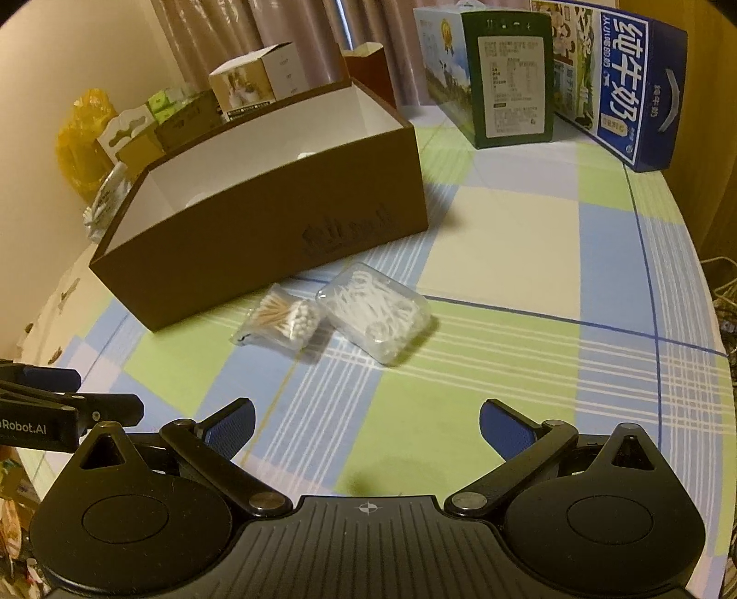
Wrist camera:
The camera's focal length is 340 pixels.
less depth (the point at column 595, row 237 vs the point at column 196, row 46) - The point at column 595, row 237
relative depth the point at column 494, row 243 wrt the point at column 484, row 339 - 58 mm
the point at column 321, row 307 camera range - 289 mm
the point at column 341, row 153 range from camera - 261 mm
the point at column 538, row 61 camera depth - 315 mm
